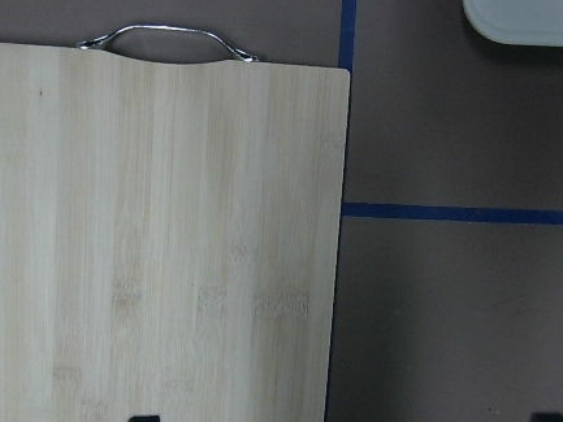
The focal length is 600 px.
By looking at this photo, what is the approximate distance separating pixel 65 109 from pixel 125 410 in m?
0.21

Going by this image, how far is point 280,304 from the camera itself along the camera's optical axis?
40.8 cm

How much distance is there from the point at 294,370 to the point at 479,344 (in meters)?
0.13

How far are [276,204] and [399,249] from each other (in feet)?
0.30

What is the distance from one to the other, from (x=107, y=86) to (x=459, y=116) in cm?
23.2

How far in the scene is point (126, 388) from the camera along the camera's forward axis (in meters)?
0.41

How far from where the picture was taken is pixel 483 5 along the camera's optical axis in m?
0.39

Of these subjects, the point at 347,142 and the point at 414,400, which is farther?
the point at 414,400

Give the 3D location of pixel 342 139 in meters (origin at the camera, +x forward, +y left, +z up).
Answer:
(0.395, -0.040, 0.047)

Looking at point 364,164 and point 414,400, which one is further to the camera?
point 414,400

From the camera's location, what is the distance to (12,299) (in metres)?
0.40

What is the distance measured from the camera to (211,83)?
386 mm

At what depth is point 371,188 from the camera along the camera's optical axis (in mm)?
409

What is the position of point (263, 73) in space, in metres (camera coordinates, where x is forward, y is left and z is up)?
(0.386, 0.012, 0.088)

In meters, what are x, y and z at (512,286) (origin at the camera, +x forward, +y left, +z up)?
(0.422, -0.164, -0.053)

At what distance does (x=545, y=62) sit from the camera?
1.313 feet

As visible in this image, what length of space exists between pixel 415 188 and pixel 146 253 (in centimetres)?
18.6

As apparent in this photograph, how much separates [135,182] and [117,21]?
0.10 meters

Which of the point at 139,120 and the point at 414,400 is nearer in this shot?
the point at 139,120

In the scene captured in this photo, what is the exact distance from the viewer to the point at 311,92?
39.0cm

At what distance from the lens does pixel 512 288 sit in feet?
1.39
